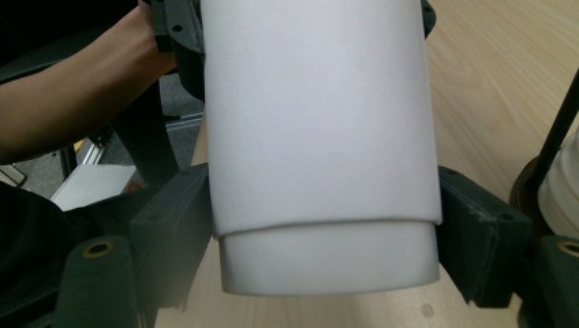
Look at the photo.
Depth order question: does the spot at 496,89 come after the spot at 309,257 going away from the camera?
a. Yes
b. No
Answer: a.
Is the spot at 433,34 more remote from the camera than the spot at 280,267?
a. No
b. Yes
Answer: b.
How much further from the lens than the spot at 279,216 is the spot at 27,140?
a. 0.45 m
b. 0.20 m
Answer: b.
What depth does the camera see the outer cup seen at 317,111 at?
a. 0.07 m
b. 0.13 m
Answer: a.
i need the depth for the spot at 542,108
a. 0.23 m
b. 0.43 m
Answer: a.
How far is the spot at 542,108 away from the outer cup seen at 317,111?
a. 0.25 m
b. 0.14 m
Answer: a.
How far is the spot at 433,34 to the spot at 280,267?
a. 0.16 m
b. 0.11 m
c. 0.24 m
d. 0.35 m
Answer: d.
